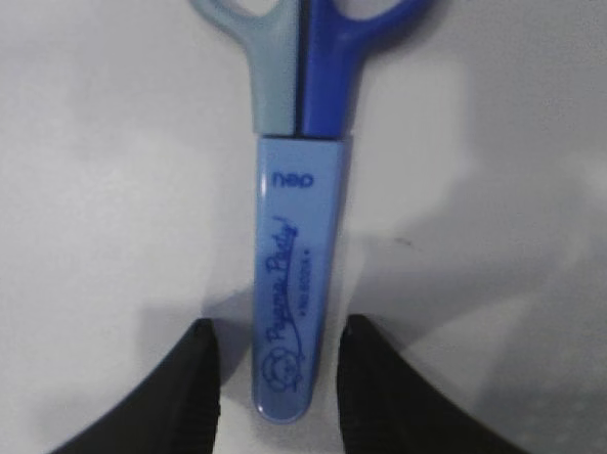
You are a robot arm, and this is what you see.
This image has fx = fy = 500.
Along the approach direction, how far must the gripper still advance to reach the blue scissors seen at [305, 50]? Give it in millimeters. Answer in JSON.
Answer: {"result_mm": 9}
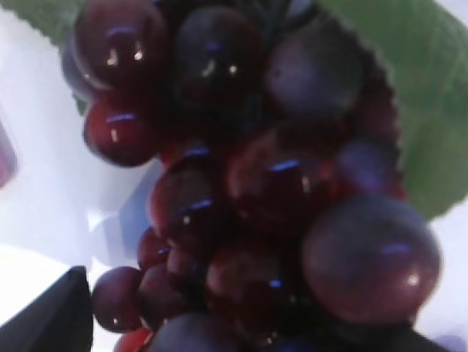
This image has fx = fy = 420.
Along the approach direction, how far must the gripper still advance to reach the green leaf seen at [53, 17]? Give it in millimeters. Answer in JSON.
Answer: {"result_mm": 7}
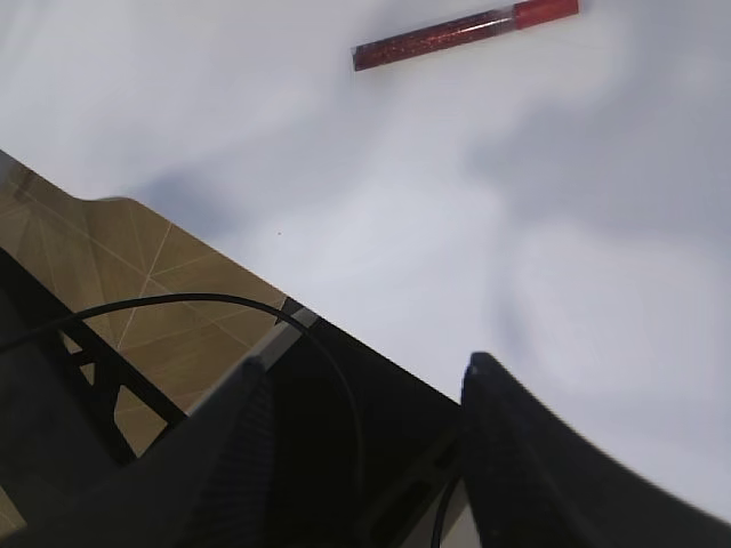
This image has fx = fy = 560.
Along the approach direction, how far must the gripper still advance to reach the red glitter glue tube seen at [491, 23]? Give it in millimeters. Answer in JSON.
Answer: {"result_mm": 242}
